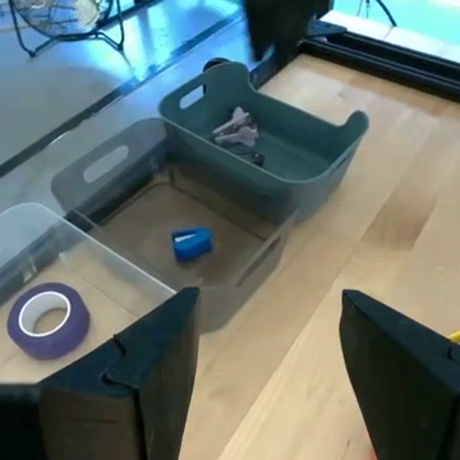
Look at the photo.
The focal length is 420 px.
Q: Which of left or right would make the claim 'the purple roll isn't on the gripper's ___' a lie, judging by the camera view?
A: left
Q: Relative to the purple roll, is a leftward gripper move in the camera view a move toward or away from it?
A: toward
